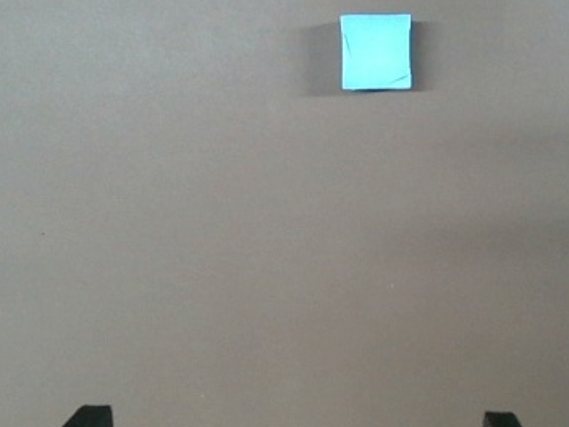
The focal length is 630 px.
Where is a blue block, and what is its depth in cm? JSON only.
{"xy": [377, 62], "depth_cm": 52.7}
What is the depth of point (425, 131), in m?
0.60
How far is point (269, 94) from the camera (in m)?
0.59
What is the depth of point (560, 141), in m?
0.59
